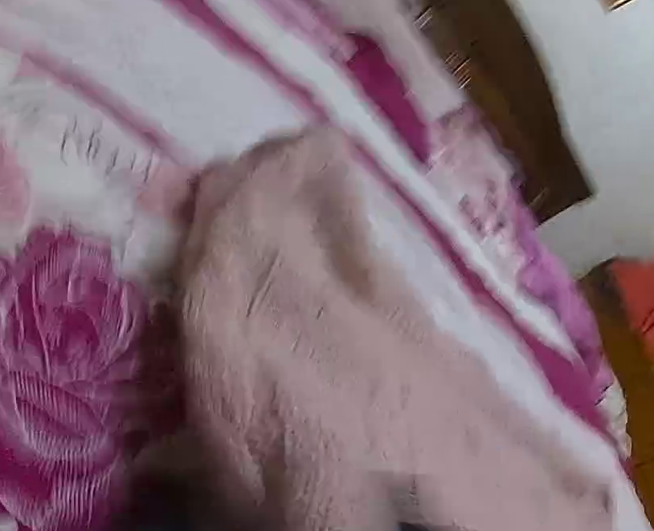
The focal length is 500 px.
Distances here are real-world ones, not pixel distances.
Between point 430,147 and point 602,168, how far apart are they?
1653mm

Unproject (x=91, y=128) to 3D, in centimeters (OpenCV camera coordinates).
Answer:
(-8.0, -5.1, 15.4)

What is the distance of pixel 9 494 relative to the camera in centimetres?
6.6

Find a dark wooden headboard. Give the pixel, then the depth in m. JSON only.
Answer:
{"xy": [451, 20], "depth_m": 1.700}

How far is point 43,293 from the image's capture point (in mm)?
100

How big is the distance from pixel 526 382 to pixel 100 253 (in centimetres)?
49.3

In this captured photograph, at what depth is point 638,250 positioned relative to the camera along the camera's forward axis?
2.314 m

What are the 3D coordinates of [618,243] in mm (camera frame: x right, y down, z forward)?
(1536, -183, 2294)

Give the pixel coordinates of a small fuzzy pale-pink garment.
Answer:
(291, 341)

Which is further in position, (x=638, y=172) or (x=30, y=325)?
(x=638, y=172)

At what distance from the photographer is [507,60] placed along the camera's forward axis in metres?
1.780

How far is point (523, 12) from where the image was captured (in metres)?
1.712

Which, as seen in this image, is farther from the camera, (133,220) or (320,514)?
(133,220)

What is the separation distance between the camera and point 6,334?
0.282ft

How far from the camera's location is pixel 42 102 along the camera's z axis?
14.0 centimetres

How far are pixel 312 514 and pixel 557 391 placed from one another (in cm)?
65.6

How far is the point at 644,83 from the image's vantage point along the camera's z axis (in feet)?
5.964

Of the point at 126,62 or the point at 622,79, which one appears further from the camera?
the point at 622,79

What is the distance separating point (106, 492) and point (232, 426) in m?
0.032

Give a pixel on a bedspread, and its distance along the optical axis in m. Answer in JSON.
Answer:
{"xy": [10, 381], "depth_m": 0.081}
